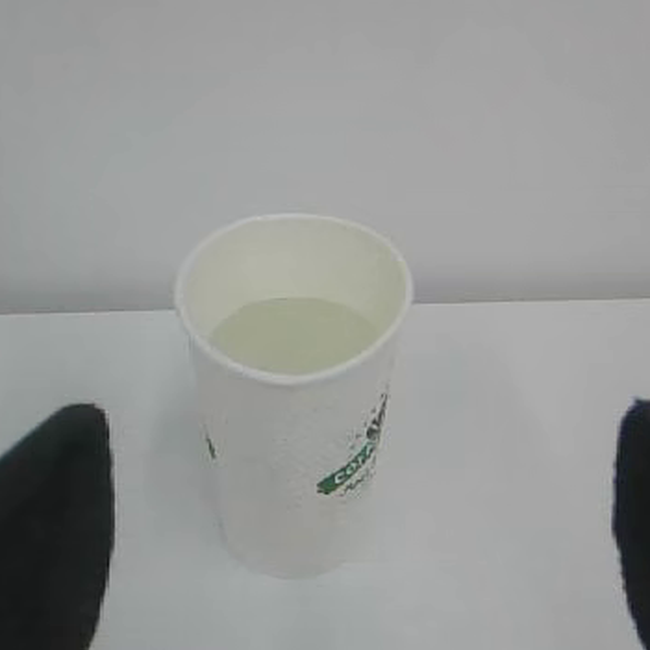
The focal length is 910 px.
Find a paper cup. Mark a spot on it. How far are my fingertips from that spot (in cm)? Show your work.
Where the fingertips would meet: pixel (363, 470), depth: about 12.0 cm
Paper cup: pixel (291, 437), depth: about 28.6 cm
Ahead = object depth - fingertip depth = 28.6 - 12.0 = 16.6 cm
Right of the fingertips: about -1.9 cm
Down from the fingertips: about 3.3 cm
Total distance = sqrt(ahead^2 + right^2 + down^2) = sqrt(16.6^2 + (-1.9)^2 + 3.3^2) = 17.0 cm
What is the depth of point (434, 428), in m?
0.414
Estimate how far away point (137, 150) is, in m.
0.444
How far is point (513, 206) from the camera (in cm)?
48.0
